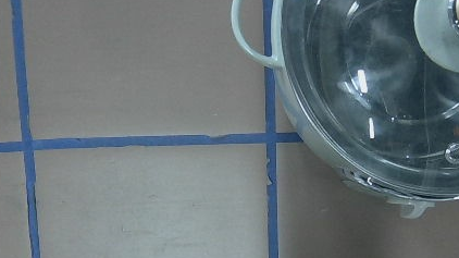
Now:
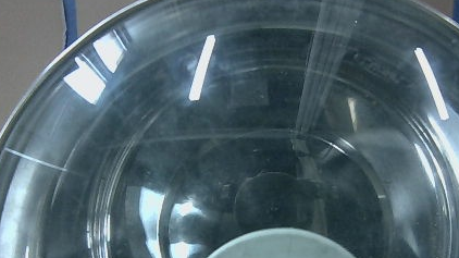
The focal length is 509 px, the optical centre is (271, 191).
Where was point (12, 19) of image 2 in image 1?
out of view
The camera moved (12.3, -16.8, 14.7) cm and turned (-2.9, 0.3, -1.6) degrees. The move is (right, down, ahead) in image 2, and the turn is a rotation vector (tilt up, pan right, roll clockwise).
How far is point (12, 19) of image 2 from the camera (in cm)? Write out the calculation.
In image 1: out of view, so can't triangulate
Depth by eye ≈ 31.2 cm
